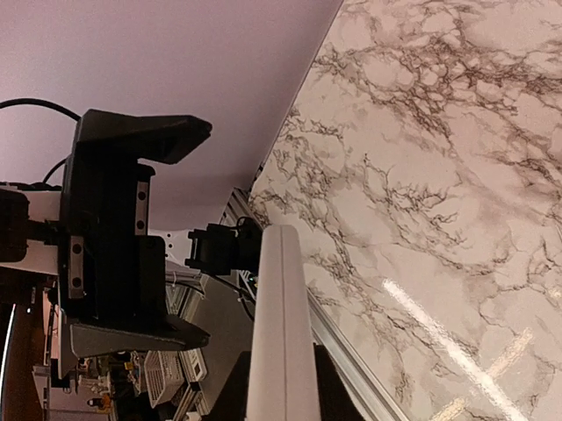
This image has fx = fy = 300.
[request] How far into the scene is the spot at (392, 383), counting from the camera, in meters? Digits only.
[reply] 0.313
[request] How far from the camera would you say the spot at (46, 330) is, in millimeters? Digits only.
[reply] 2818
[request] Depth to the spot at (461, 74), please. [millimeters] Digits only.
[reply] 309
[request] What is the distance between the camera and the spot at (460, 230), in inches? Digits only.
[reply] 11.5
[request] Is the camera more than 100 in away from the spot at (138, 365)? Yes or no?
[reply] no
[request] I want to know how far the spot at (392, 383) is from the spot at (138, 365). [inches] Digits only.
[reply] 89.1
